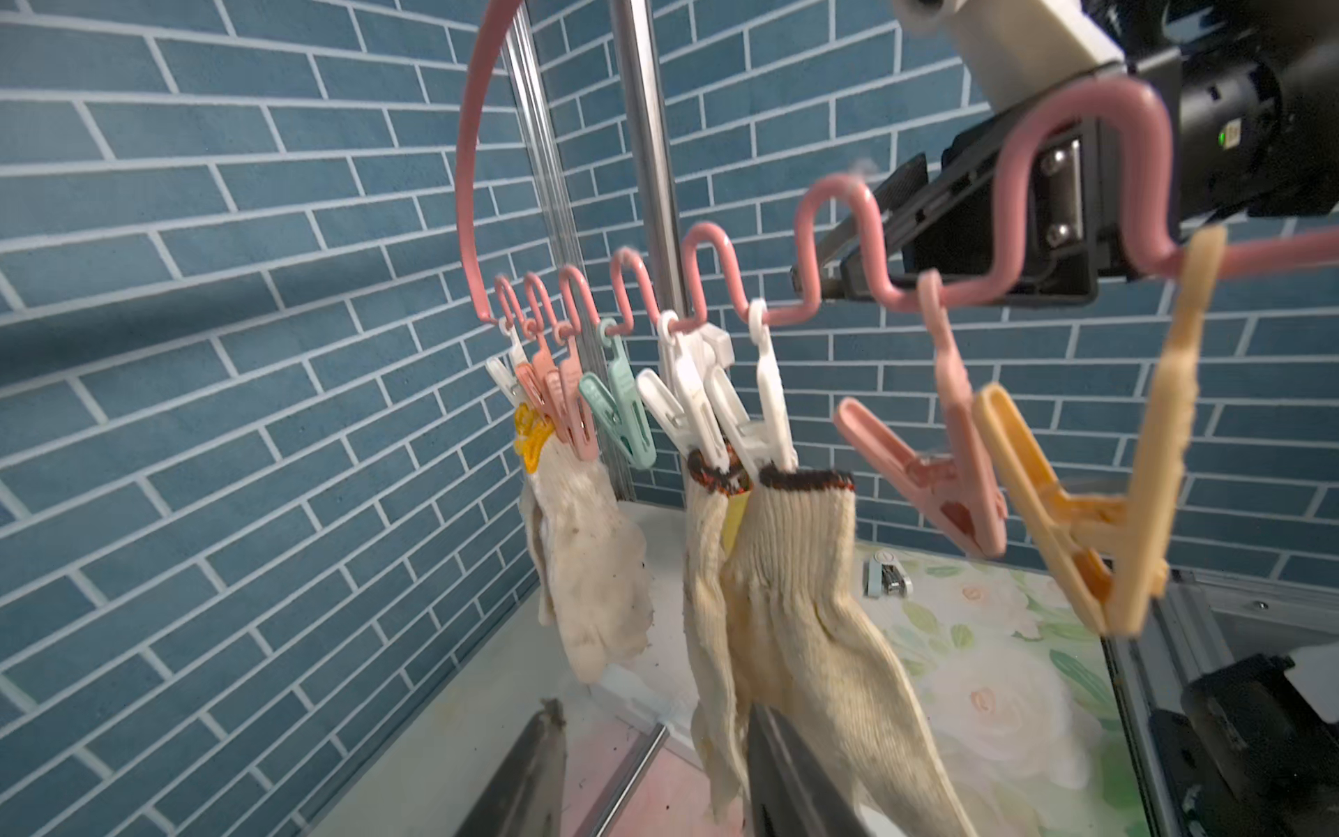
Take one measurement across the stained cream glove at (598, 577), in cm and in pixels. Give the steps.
Physical size ≈ 16.2 cm
Edges: (552, 437), (626, 660)
Size in the image = √((626 − 552)² + (660 − 437)²) = 235 px
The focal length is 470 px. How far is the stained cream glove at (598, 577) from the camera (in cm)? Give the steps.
Depth = focal length × physical size ÷ size in the image = 470 × 16.2 ÷ 235 = 32.4 cm
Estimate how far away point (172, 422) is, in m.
0.396
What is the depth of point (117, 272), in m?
0.365
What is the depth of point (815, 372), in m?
0.674
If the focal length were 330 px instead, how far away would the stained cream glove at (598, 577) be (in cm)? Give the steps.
Depth = focal length × physical size ÷ size in the image = 330 × 16.2 ÷ 235 = 22.7 cm
